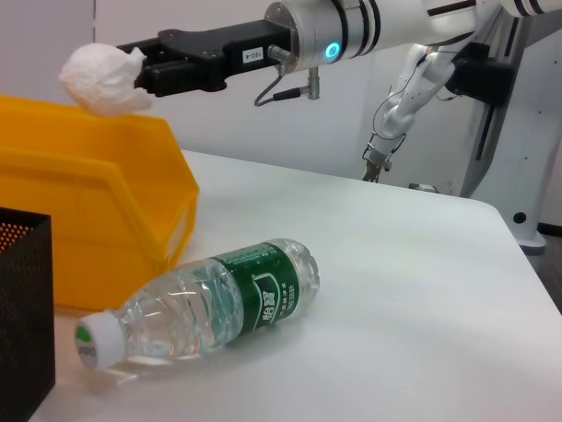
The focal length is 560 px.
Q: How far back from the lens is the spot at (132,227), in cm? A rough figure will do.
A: The spot at (132,227) sits about 38cm away.
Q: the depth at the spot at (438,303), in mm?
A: The spot at (438,303) sits about 494mm away.
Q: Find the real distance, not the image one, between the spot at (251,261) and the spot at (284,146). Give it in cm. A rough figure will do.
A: Close to 47cm.
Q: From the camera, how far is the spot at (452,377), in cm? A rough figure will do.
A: It's roughly 40cm from the lens.
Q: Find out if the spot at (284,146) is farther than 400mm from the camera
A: yes
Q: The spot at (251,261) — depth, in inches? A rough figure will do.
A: It's about 15in away.
